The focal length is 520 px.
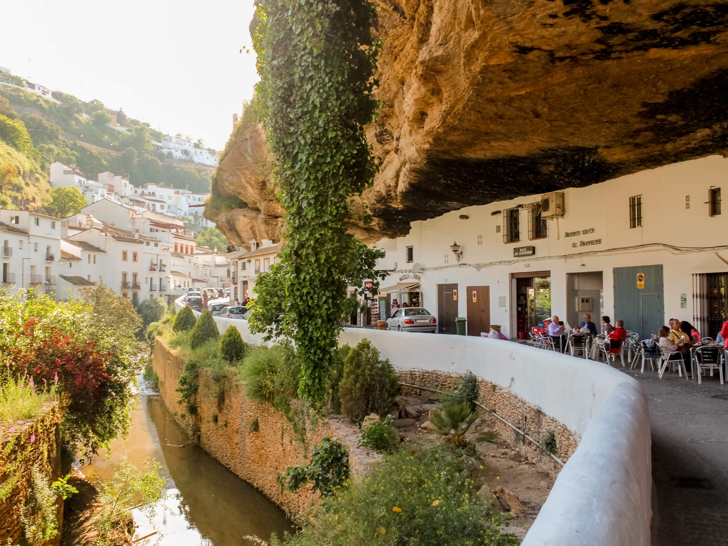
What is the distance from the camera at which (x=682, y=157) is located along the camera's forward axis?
460 inches

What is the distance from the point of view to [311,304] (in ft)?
34.3

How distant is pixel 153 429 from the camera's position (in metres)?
21.0

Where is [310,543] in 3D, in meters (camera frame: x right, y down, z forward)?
(-0.68, 3.40, 6.48)

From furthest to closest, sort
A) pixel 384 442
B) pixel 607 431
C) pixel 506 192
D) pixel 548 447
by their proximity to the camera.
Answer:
pixel 506 192 > pixel 384 442 > pixel 548 447 > pixel 607 431

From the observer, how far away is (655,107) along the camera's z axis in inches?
349

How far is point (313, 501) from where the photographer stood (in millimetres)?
9849

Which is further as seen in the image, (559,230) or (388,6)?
(559,230)

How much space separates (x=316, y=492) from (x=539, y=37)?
8.56m

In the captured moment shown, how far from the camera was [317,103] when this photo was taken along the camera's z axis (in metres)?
9.93

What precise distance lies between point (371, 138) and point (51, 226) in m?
39.3

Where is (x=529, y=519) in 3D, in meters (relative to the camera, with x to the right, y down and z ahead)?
(1.78, 2.66, 5.61)

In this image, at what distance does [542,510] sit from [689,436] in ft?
16.7

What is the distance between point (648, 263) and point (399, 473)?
10221mm

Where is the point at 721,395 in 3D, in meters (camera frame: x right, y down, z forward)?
(5.88, 2.01, 8.63)

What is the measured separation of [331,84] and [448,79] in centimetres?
228

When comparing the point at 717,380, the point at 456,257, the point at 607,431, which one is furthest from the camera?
the point at 456,257

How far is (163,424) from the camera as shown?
2158cm

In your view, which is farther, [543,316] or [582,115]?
[543,316]

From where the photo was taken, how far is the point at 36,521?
865 centimetres

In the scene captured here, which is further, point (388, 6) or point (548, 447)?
point (388, 6)

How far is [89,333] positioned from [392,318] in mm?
11392

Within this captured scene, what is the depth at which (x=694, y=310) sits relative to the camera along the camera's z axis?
1198 centimetres
